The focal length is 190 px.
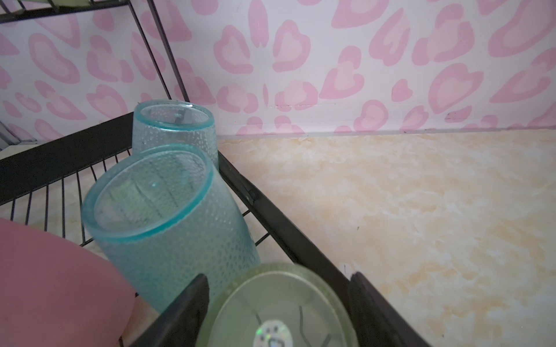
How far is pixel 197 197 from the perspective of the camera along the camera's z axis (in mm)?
83

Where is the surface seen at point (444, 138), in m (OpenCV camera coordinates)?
(0.272, -0.054, 0.314)

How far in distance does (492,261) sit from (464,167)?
0.433 feet

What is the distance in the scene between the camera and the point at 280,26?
278 millimetres

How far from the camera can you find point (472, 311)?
16.3 centimetres

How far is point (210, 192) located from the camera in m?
0.09

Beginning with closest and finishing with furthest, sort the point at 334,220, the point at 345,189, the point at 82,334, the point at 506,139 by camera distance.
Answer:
the point at 82,334
the point at 334,220
the point at 345,189
the point at 506,139

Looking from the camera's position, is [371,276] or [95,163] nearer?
[371,276]

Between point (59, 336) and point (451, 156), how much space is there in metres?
0.44

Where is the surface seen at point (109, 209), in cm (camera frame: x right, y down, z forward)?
(-7.3, 1.4, 8.4)

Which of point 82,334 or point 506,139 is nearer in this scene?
point 82,334

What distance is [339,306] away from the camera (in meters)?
0.07

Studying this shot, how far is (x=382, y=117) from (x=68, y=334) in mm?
439

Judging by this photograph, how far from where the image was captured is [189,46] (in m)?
0.30

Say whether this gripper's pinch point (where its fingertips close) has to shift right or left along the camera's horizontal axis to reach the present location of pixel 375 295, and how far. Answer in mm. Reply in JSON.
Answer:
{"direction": "right", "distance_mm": 38}

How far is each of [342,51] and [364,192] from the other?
0.653 feet

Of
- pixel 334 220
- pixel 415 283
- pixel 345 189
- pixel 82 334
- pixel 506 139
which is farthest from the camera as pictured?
pixel 506 139

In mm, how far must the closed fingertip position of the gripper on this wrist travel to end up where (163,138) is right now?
114

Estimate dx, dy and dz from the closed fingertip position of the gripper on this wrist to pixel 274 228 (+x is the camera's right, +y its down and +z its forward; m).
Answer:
(0.000, -0.003, 0.089)

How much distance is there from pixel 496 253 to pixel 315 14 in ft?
1.09

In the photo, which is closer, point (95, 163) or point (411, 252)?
point (411, 252)

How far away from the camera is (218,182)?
0.305ft

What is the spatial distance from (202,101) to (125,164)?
0.956 feet

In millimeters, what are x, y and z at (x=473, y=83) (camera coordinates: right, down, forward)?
(311, -135, 307)

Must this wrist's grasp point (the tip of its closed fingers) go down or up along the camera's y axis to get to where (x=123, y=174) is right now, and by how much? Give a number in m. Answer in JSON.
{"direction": "up", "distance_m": 0.050}

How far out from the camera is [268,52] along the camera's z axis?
30.0 centimetres

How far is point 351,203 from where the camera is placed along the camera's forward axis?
0.24m
